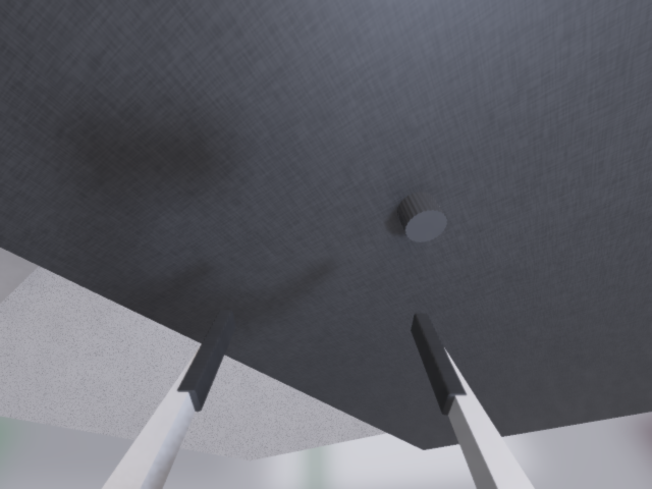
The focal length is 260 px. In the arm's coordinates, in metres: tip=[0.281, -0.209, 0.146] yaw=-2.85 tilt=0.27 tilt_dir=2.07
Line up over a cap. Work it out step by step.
Cap: at (421, 217)
Spot straight below the gripper: (318, 209)
Offset right in the image ≈ 0.068 m
Offset up in the image ≈ 0.008 m, after correcting for the viewing angle (in raw pixels, the point is below the landing spot)
Image right, in the arm's axes = (cos(yaw), sin(yaw)) = (cos(-2.85), sin(-2.85)) = (-0.958, -0.287)
Image up, in the arm's axes = (-sin(yaw), cos(yaw)) = (0.287, -0.958)
Move = offset right × image right + offset up × image up = 0.068 × (-0.958, -0.287) + 0.008 × (0.287, -0.958) = (-0.063, -0.027) m
New position = tip + move = (0.281, -0.209) + (-0.063, -0.027) = (0.218, -0.236) m
Distance to move = √((-0.063)² + (-0.027)²) = 0.069 m
Already lined up (within 0.02 m)? 0.069 ≥ 0.02, so no
